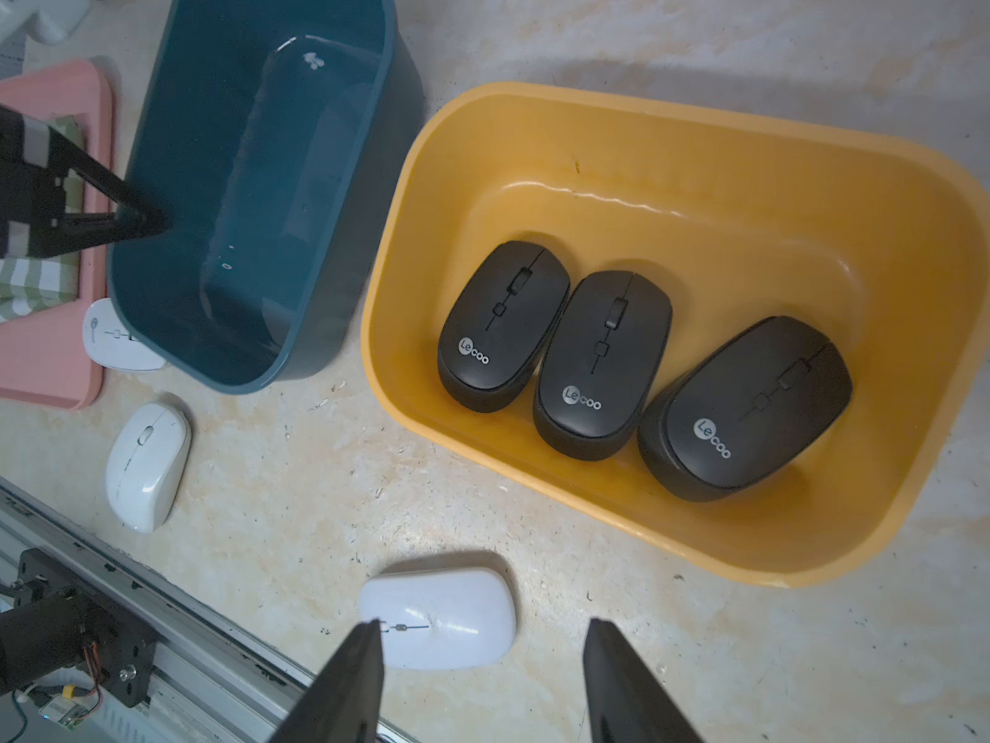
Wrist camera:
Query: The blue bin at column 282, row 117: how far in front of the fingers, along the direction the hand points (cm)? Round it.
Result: Approximately 30 cm.
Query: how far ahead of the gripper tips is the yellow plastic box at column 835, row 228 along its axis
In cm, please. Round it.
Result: Close to 14 cm.
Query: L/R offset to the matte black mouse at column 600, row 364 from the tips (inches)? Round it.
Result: It comes to 2 in right.
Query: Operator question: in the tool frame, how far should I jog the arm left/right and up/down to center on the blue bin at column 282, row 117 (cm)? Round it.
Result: You'd move 16 cm left and 12 cm up.
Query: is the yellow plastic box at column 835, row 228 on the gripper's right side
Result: yes
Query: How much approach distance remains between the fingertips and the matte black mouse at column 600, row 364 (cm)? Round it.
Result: 14 cm along the approach axis.
